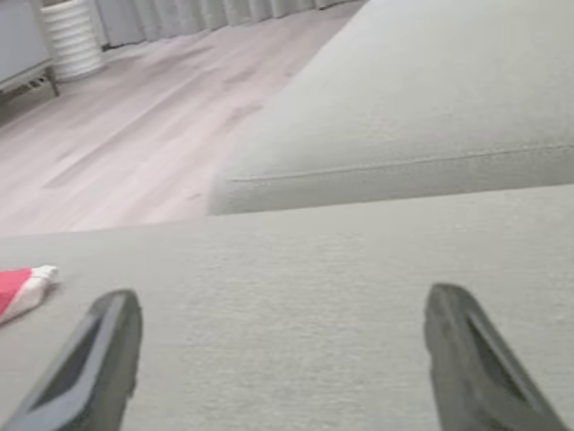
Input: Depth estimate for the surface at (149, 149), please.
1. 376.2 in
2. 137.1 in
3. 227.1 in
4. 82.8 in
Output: 4. 82.8 in
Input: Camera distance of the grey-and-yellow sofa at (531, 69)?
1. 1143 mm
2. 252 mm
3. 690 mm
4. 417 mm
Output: 3. 690 mm
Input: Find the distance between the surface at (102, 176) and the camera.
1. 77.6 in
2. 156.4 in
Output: 1. 77.6 in
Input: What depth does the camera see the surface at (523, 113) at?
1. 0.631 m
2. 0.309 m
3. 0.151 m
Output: 1. 0.631 m
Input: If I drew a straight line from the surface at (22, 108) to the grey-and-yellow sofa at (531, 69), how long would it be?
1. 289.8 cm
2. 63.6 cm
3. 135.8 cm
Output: 1. 289.8 cm
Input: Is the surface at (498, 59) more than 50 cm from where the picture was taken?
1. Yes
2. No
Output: 1. Yes
